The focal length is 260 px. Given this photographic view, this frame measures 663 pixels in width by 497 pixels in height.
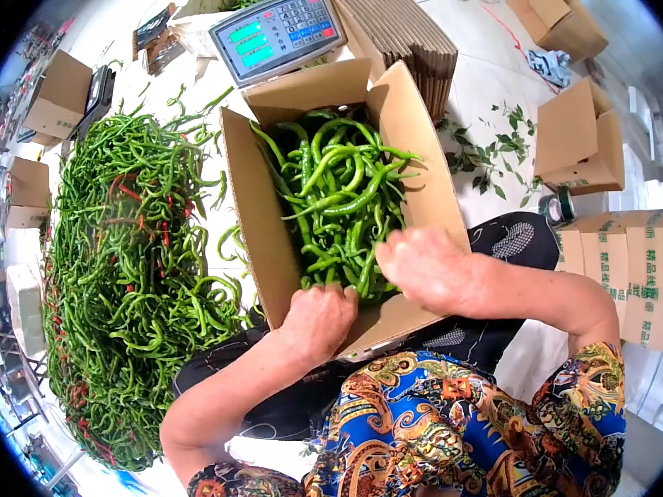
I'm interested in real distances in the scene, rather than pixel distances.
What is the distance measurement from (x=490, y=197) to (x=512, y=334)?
1.566 ft

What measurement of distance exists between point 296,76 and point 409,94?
0.499ft

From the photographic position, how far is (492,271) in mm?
204

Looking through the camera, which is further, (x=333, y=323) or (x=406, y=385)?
(x=406, y=385)

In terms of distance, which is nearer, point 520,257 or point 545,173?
point 520,257

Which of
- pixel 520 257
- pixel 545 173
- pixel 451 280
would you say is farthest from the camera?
pixel 545 173

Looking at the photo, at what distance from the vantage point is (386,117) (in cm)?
34.2

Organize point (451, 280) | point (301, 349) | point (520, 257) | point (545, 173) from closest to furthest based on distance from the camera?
point (451, 280) → point (301, 349) → point (520, 257) → point (545, 173)

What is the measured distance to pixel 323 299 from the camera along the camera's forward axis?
28.3 centimetres

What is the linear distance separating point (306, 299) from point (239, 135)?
0.756 feet

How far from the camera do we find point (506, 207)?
668 millimetres

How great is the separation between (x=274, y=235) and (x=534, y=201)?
85.4 cm

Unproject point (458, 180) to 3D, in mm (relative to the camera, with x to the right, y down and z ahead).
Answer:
(376, -206, 671)

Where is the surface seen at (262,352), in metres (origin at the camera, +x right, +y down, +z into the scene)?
(-0.077, 0.114, 0.255)

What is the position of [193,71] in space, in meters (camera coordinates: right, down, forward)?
(-0.506, -0.631, 0.647)

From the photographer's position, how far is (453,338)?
381 millimetres

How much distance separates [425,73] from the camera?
370 mm

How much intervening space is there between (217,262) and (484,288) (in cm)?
70.3

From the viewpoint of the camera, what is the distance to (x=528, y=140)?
64.9 centimetres

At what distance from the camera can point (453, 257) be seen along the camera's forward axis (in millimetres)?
218

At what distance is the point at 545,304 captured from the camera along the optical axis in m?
0.18

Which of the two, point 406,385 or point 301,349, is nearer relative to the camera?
point 301,349

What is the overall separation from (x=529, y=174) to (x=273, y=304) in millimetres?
893
